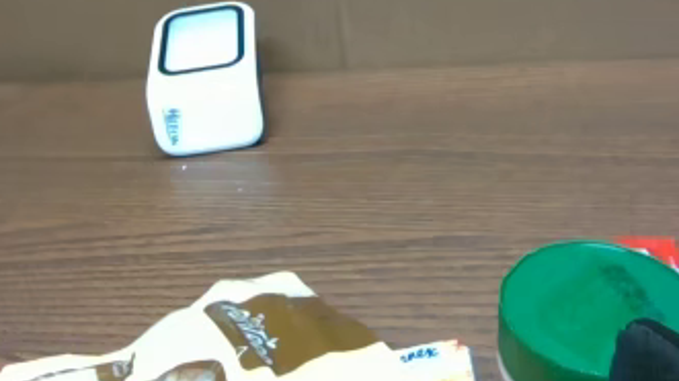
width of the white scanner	0.090 metres.
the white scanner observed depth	0.526 metres.
